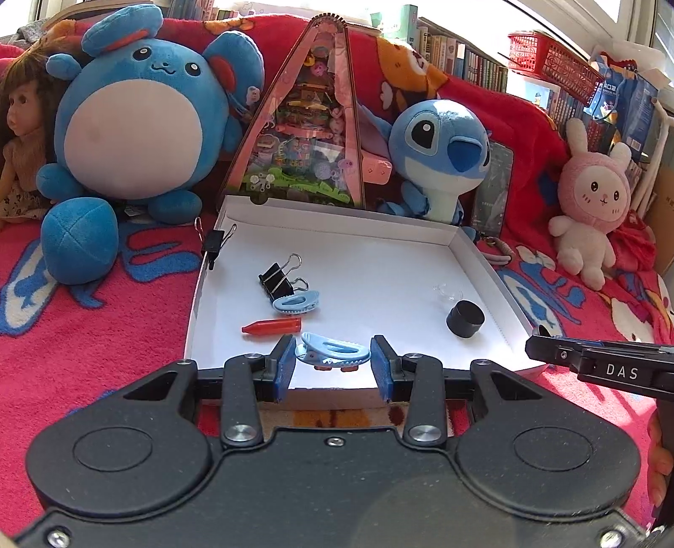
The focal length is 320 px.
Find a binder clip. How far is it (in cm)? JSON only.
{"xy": [280, 280], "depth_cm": 25.8}
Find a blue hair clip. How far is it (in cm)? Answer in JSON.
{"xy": [333, 352], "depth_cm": 14.6}
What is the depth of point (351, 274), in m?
0.32
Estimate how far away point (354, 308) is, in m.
0.28
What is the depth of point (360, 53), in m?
0.36
